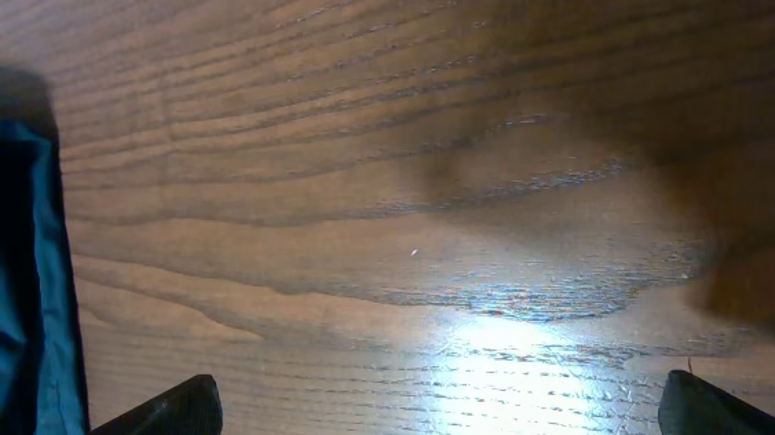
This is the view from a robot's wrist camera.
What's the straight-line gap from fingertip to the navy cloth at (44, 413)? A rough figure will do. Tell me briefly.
The gap from the gripper tips to the navy cloth at (44, 413) is around 31 centimetres.

